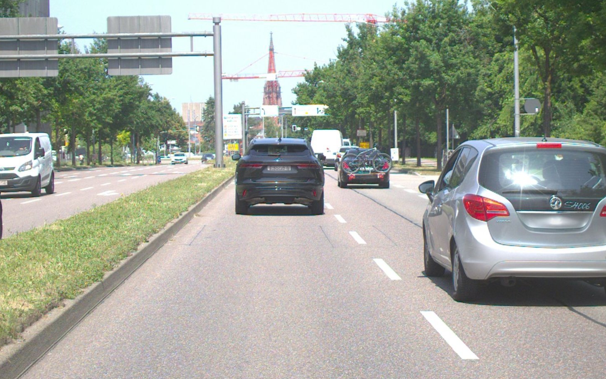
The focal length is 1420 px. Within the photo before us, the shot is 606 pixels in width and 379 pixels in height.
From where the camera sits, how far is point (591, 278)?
1253 cm

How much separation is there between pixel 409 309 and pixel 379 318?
711mm

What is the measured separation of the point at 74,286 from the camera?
1262 cm

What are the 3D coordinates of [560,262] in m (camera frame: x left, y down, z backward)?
(-2.26, 0.64, -12.50)

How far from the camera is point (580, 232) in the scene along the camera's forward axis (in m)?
12.6

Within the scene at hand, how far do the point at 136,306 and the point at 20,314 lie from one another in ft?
9.23

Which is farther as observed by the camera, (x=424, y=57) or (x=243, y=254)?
(x=424, y=57)

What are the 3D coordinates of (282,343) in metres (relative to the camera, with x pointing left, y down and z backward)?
(0.16, 1.16, -10.87)

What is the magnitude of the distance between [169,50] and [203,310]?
2383 inches

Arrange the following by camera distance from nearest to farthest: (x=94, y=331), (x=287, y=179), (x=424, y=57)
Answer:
(x=94, y=331), (x=287, y=179), (x=424, y=57)

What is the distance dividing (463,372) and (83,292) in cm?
420

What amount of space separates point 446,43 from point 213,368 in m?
65.3

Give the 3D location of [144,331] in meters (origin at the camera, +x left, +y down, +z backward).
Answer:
(1.28, 1.14, -11.50)

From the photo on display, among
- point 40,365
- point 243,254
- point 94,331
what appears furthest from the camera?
point 243,254

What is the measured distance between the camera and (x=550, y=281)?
41.0 ft

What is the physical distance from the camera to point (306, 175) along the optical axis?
96.9ft

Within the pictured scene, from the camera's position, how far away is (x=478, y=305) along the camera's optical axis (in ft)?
42.8

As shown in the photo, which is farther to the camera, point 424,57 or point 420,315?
point 424,57

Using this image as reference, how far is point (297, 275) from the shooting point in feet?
53.7

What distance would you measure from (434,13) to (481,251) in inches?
2490

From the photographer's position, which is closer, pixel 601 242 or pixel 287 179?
pixel 601 242

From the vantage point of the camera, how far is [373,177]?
4901 cm

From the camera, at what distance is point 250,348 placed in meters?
10.6
